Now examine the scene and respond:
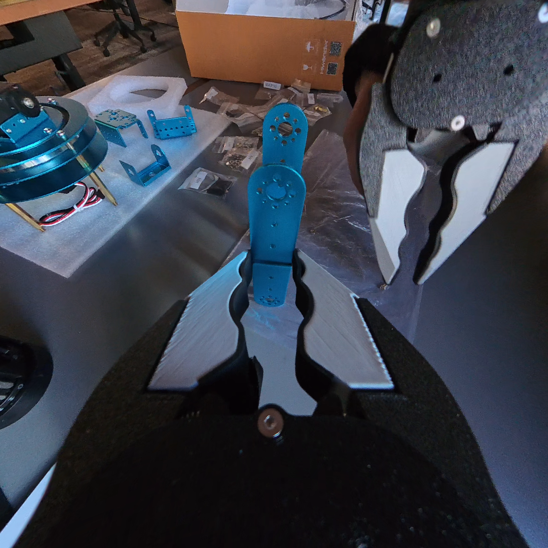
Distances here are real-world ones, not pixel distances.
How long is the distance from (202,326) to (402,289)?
0.19 m

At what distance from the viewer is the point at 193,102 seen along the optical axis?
0.39 m

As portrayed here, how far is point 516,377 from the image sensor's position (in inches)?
6.75

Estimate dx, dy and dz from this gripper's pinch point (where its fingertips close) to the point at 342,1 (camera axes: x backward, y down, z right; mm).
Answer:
(-295, -516, 133)

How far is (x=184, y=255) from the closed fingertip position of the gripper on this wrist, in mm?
113

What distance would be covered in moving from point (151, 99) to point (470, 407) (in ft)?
1.83

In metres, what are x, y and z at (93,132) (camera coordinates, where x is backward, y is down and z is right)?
(-0.211, -0.129, -0.166)

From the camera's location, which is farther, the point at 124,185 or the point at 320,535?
the point at 124,185

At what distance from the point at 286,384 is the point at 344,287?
102mm

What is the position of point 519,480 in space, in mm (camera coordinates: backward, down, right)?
(-141, 127, 151)

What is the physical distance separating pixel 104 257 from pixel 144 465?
23.1 cm

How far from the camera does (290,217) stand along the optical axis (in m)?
0.11

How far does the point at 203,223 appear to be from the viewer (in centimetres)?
24.7

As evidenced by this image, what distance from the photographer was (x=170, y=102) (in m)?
0.35

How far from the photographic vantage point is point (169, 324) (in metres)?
0.08

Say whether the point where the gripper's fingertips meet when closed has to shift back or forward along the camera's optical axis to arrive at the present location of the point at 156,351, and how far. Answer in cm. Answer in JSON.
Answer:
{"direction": "back", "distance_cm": 8.0}

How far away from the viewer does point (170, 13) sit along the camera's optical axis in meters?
3.22

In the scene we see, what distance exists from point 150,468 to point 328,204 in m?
0.26

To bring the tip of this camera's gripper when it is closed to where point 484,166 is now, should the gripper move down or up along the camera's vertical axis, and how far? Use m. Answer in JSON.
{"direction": "up", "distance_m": 0.047}

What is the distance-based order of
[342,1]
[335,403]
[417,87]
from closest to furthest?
[335,403] < [417,87] < [342,1]

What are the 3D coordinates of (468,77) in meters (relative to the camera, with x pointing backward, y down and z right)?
(-0.111, -0.095, 0.094)

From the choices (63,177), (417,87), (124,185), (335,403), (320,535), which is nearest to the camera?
(320,535)

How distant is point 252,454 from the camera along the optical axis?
0.153 feet

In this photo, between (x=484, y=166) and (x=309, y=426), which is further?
(x=484, y=166)

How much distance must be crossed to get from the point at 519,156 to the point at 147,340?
0.671 ft

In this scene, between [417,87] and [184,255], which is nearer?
[417,87]

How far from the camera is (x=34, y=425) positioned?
0.15 meters
